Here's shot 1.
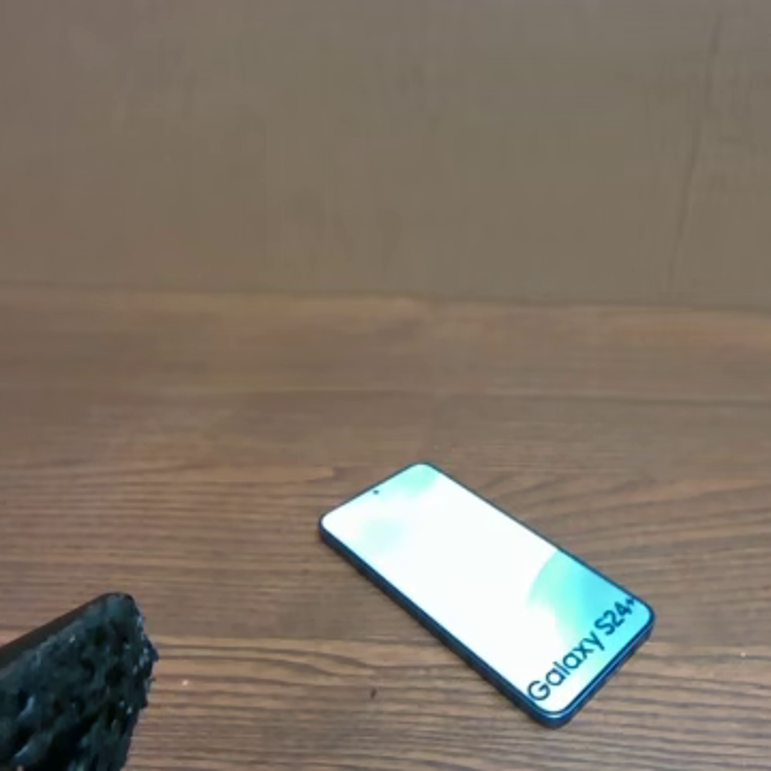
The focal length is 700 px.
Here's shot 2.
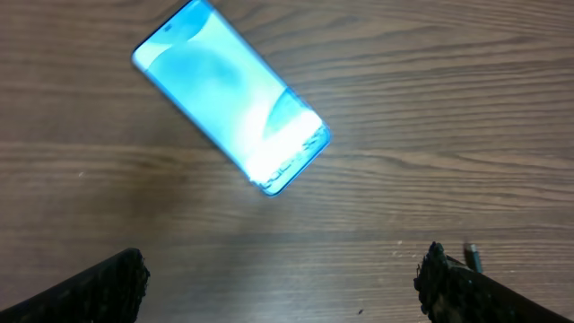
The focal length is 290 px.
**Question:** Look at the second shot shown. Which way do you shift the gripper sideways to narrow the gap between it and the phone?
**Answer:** left

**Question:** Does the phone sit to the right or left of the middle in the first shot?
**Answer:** right

